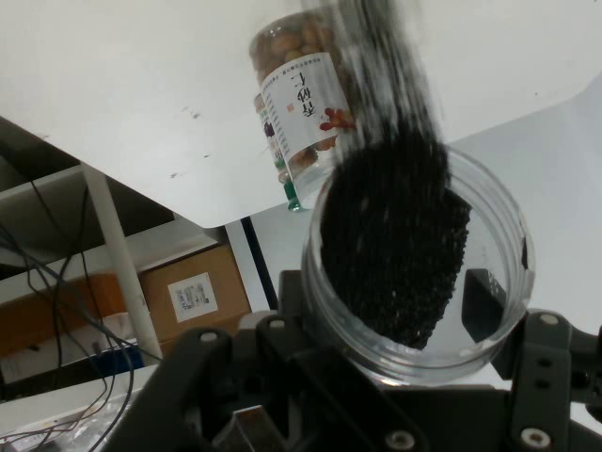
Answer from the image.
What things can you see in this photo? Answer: There is a clear jar of black grains, a labelled jar of brown pieces, a white table, a shelf with cardboard boxes, some cables and a black gripper.
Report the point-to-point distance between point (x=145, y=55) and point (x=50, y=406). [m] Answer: About 0.617 meters apart.
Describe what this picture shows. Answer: A black gripper holds a clear jar as small black grains pour out of it over a white surface, near another jar with a white label.
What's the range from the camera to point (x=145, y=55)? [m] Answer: I'd estimate 0.369 meters.
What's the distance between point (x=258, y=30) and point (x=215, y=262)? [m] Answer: The distance is about 1.019 meters.
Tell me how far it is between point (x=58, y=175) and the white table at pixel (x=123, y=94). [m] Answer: That's roughly 0.956 meters.
